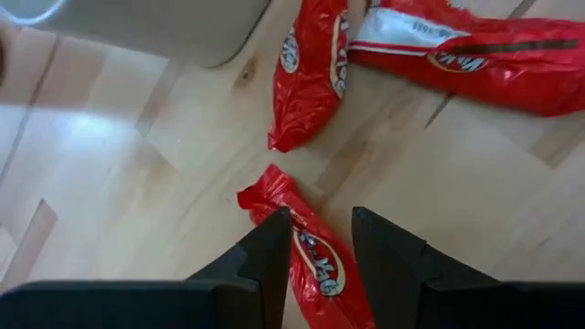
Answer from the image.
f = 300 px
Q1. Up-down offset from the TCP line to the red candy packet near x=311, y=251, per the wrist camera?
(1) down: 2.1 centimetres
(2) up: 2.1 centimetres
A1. (1) down: 2.1 centimetres

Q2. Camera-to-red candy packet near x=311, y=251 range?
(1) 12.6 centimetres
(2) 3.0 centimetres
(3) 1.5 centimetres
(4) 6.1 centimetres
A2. (1) 12.6 centimetres

